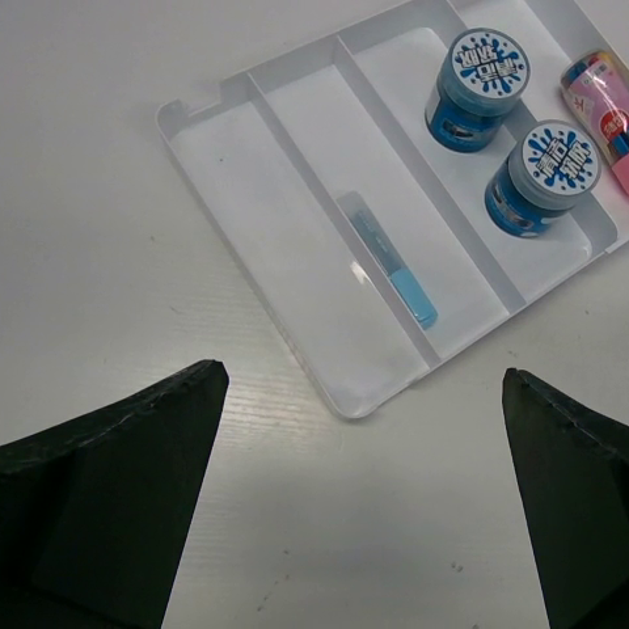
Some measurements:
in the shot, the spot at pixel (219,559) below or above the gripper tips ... Below
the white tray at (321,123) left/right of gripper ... Left
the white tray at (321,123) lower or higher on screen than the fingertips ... Higher
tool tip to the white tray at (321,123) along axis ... 12.1in
